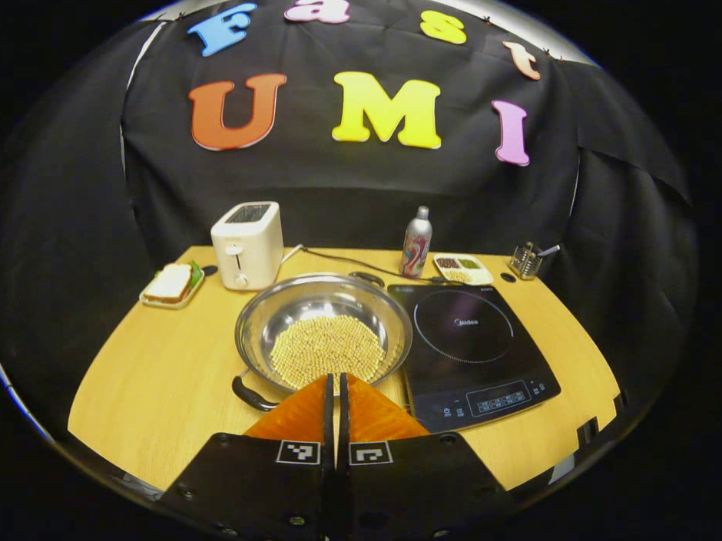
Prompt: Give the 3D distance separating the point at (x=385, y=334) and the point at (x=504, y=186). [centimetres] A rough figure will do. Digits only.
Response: 76

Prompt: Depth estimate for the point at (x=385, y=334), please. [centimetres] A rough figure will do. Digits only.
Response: 38

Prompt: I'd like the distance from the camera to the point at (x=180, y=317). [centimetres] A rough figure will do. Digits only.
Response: 38

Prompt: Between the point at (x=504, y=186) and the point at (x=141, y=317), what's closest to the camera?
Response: point at (x=141, y=317)

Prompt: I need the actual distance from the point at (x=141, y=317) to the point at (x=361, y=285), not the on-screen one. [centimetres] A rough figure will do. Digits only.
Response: 46

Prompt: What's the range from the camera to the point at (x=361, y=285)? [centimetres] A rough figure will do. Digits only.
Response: 41

